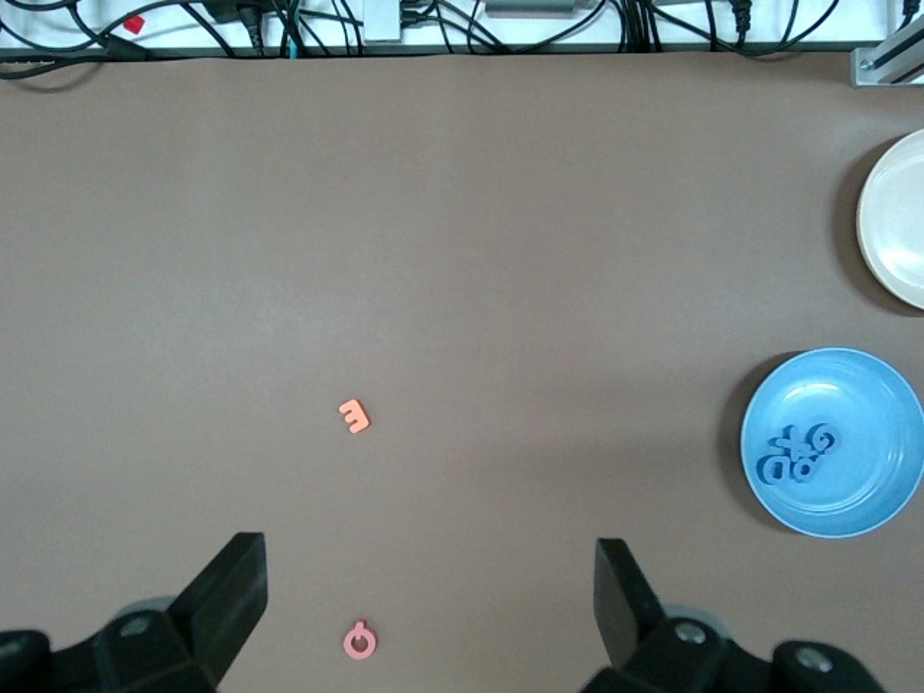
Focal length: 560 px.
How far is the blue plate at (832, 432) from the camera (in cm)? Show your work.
Actual size ≈ 20.0 cm
Edges: (832, 348), (832, 537)
Apparent size = 537 - 348 = 189 px
Depth = focal length · actual size / apparent size = 560 · 20.0 / 189 = 59.3 cm
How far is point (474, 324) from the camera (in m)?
0.595
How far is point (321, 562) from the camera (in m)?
0.588
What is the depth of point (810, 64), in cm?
60.9
